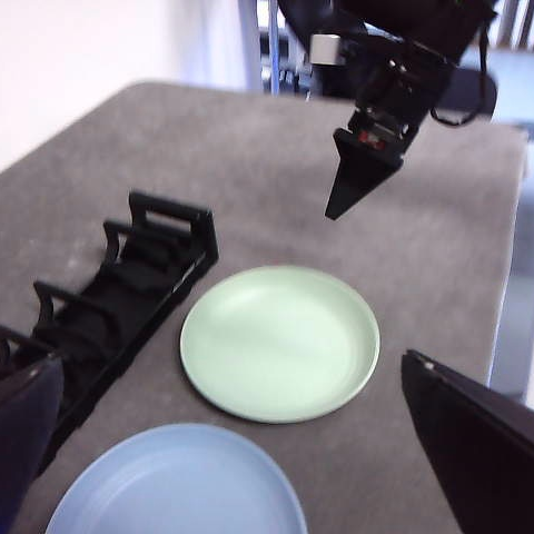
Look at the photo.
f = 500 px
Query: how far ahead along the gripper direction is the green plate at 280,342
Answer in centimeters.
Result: around 35.7 centimeters
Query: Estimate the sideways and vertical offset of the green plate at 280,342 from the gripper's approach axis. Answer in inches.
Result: right: 2.0 inches, down: 7.4 inches
